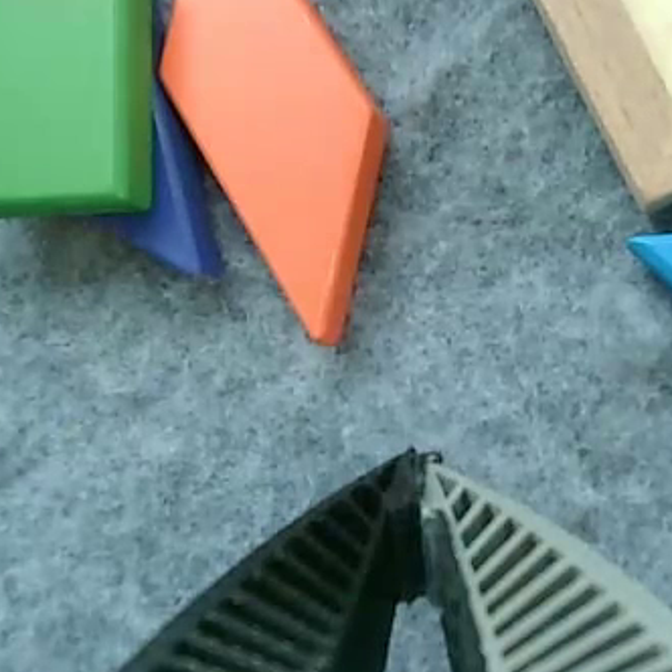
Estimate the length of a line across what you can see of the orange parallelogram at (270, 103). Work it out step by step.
Actual size ≈ 2.5 cm
Edges: (196, 147), (346, 59)
Size in pixels = sqrt((346 - 196)^2 + (147 - 59)^2) = 174 px
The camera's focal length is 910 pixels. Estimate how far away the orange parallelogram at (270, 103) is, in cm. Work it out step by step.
Distance from the camera = focal length * actual size / size in pixels = 910 * 2.5 / 174 = 13.1 cm
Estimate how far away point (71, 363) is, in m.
0.142
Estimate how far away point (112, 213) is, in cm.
13.5
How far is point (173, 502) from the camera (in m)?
0.138
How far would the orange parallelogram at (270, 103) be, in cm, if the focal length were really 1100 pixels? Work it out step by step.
Distance from the camera = focal length * actual size / size in pixels = 1100 * 2.5 / 174 = 15.8 cm
